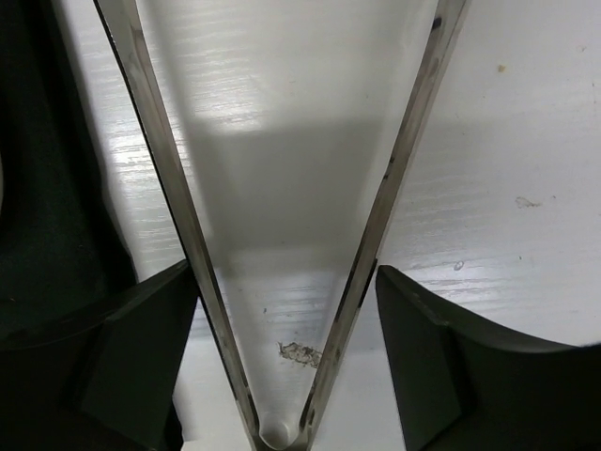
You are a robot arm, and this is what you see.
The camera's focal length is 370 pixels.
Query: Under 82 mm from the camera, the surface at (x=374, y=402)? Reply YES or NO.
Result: NO
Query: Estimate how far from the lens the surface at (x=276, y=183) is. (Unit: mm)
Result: roughly 144 mm
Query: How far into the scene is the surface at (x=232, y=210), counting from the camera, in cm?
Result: roughly 14.7 cm
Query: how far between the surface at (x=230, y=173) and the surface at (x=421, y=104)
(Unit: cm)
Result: roughly 7.6 cm
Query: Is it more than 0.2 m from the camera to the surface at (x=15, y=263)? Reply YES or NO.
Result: NO
